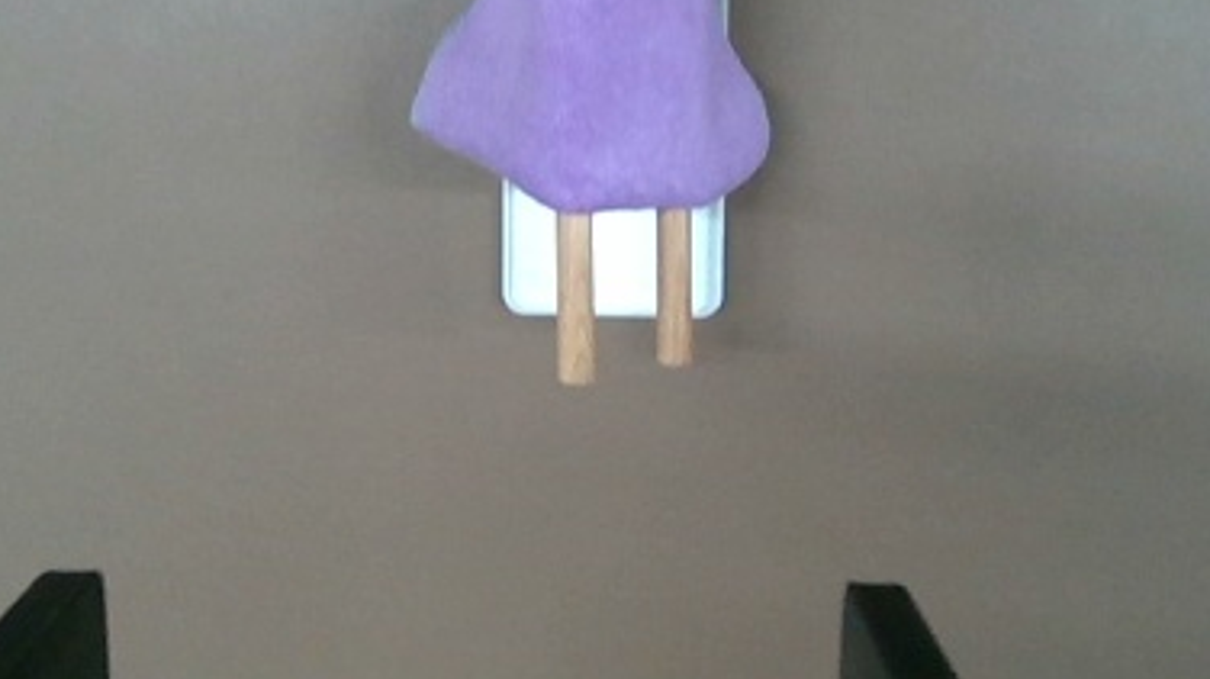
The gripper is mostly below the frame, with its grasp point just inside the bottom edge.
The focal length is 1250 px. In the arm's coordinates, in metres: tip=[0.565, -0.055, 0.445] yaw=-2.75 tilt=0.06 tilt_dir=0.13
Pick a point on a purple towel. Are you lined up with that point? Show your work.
Purple towel: at (593, 85)
Where the gripper would land: (581, 264)
Offset right in the image: about 0.008 m
Offset up in the image: about 0.075 m
Image right, in the arm's axes = (cos(yaw), sin(yaw)) = (cos(-2.75), sin(-2.75)) = (-0.924, -0.382)
Image up, in the arm's axes = (-sin(yaw), cos(yaw)) = (0.382, -0.924)
Move = offset right * image right + offset up * image up = 0.008 * (-0.924, -0.382) + 0.075 * (0.382, -0.924) = (0.021, -0.072) m
New position = tip + move = (0.565, -0.055) + (0.021, -0.072) = (0.586, -0.127) m
Distance to move = sqrt(0.021^2 + (-0.072)^2) = 0.075 m
Lined up (within 0.02 m)? 0.075 >= 0.02, so no
